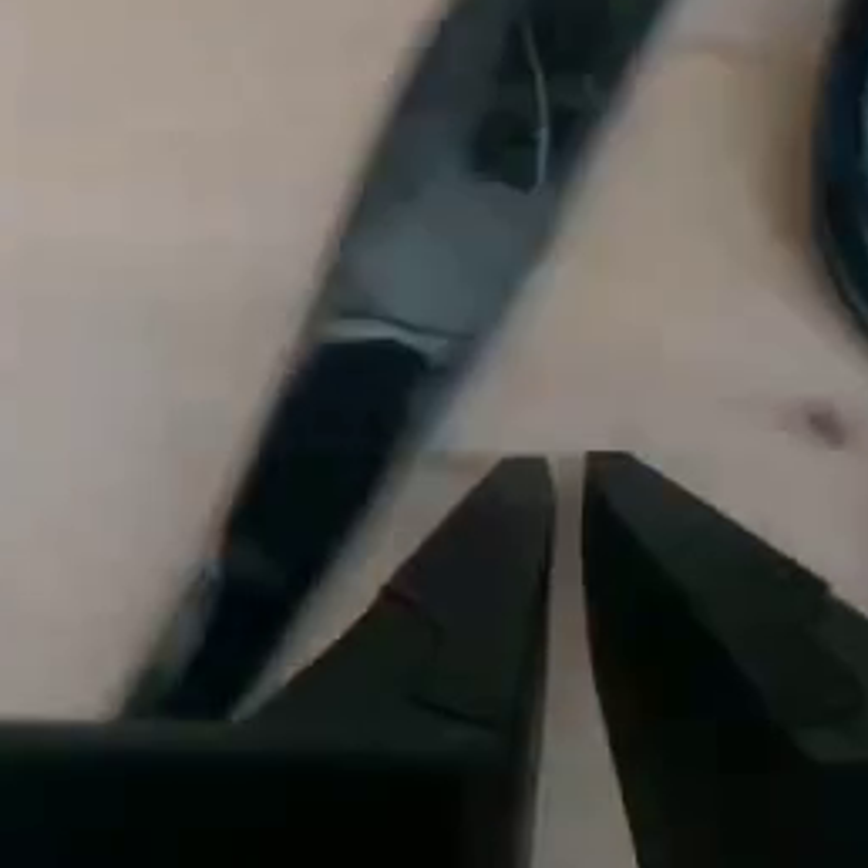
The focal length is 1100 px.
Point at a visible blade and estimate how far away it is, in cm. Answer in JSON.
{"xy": [509, 95], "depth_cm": 11.3}
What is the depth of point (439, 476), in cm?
11.6
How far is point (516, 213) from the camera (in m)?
0.114
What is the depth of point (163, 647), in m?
0.108
